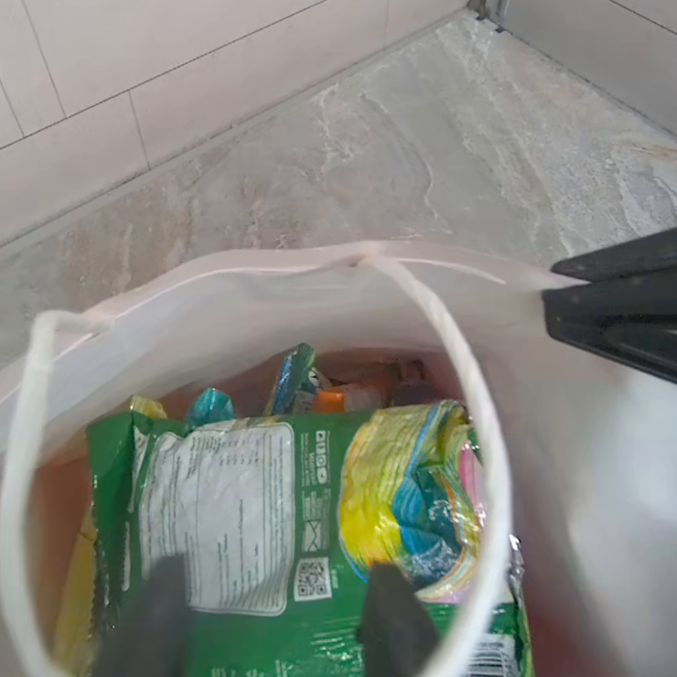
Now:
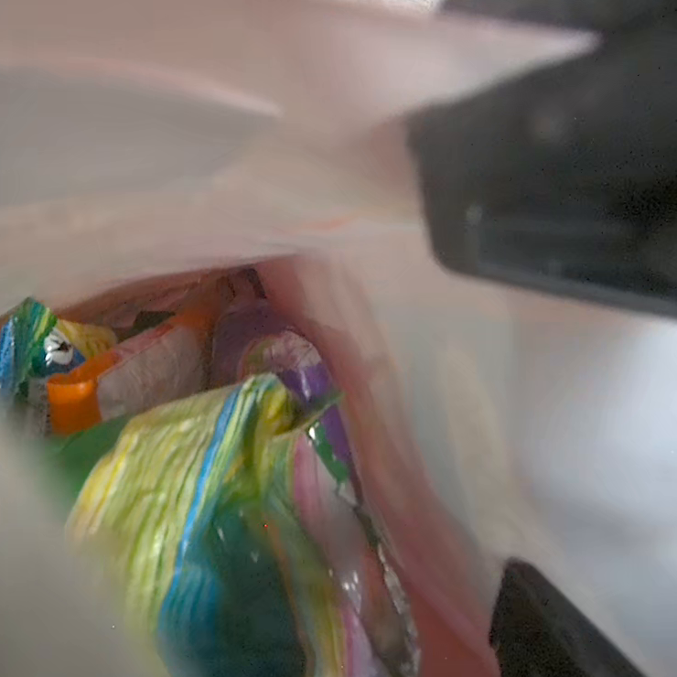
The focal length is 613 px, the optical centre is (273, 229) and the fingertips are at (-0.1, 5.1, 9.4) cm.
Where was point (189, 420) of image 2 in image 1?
[410, 414]
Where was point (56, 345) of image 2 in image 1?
[313, 374]
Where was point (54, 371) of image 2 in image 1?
[311, 388]
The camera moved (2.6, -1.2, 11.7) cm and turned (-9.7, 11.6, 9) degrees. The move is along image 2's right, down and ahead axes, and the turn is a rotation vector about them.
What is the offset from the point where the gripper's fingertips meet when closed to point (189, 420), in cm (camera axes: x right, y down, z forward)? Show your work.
Same point in image 1: (410, 414)
Lens distortion: small, but non-square pixels can throw off triangulation
Depth ≈ 13.4 cm
Right of the camera ≈ -1.8 cm
Down from the camera ≈ 3.9 cm
Offset = (right, down, depth) - fingertips = (-1.8, 3.9, 13.4) - (-0.1, 5.1, 9.4) = (-1.7, -1.2, 4.0) cm
Between the fingers? no
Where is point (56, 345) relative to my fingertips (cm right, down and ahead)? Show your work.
Same point in image 1: (313, 374)
Lens distortion: small
Corrected for the turn = (313, 374) rotated by (9.7, -11.6, -9) degrees = (203, 270)
Shift in x = 203 - 56 = 147 px
Pixels from centre = 203 - 273 = -70 px
Depth = (focal length · move right - pixels from centre · move ahead) / shift = (613 · 2.6 - (-70) · 11.7) / 147 = (1593.8 - (-819)) / 147 = 2412.8 / 147 = 16.4 cm
Right of the camera ≈ -5.8 cm
Down from the camera ≈ 2.9 cm
Offset = (right, down, depth) - fingertips = (-5.8, 2.9, 16.4) - (-0.1, 5.1, 9.4) = (-5.7, -2.2, 7.0) cm
Between the fingers? no
